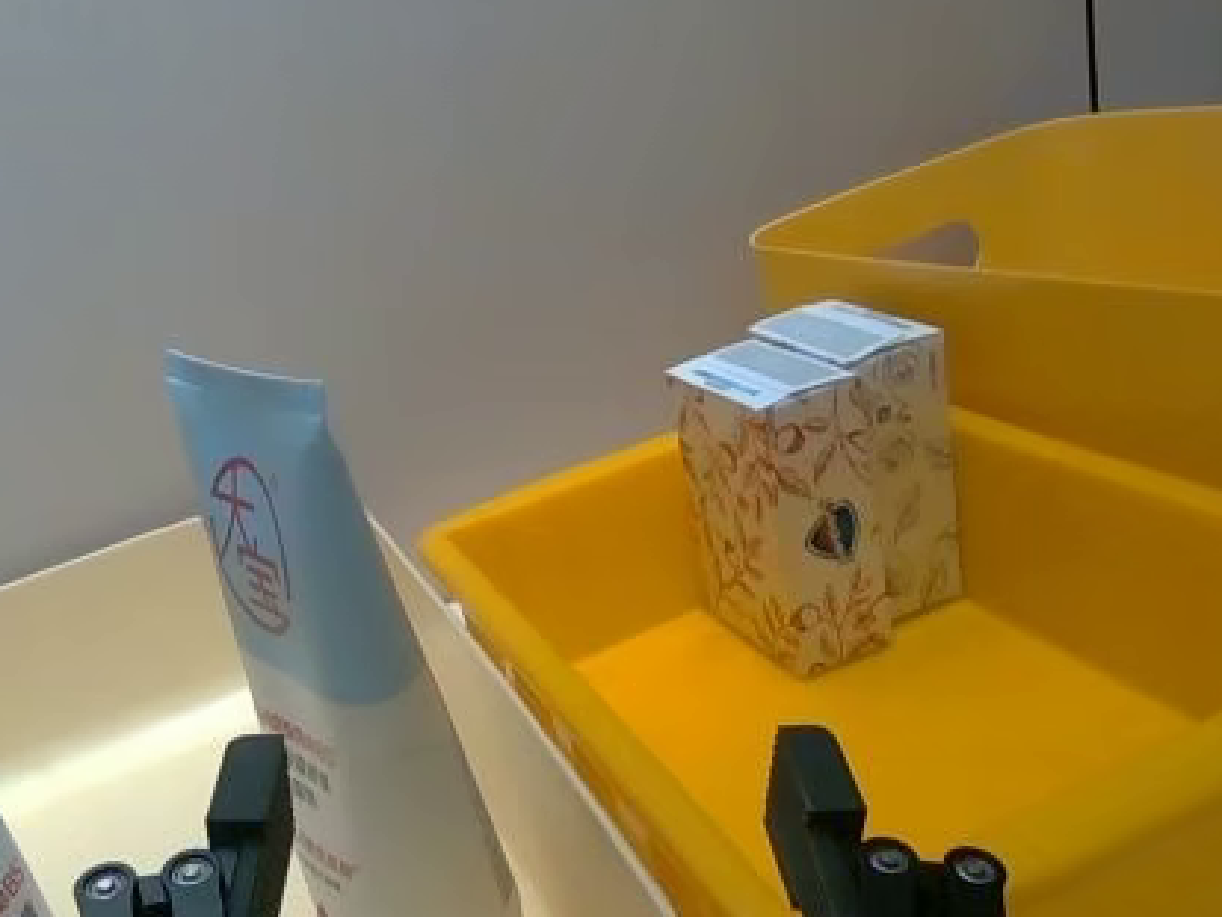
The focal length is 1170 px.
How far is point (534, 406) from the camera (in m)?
0.510
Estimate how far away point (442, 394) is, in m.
0.493
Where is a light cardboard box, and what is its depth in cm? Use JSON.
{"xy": [773, 424], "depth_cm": 34.8}
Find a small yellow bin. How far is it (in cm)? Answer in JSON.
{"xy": [1176, 699], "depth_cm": 32.8}
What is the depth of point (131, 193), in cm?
42.7
